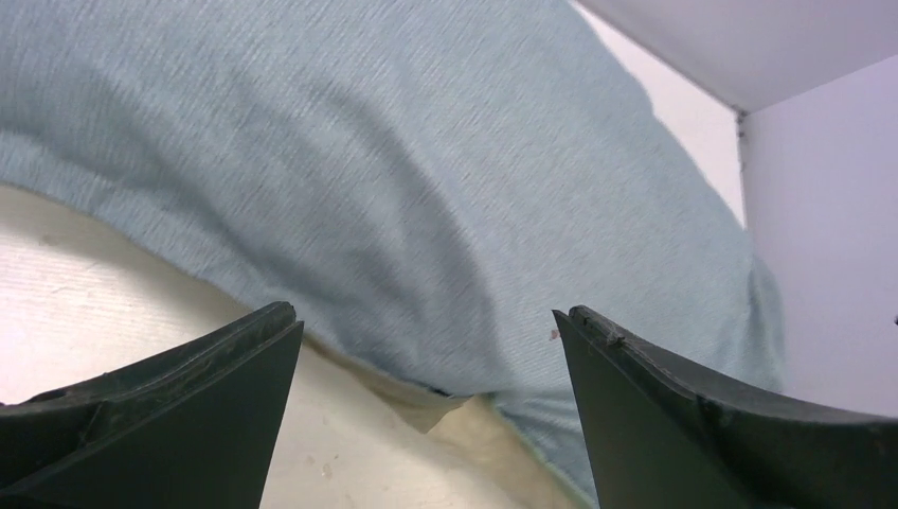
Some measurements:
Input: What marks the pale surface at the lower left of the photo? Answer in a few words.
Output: Small faint spots
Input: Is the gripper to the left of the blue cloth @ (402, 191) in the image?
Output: no
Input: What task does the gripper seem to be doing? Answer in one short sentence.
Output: It seems to be reaching to grasp or move a piece of cloth.
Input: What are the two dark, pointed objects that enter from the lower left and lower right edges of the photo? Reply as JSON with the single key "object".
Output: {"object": "gripper fingers"}
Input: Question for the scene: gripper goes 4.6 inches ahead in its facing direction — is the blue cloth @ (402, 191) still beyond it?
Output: no
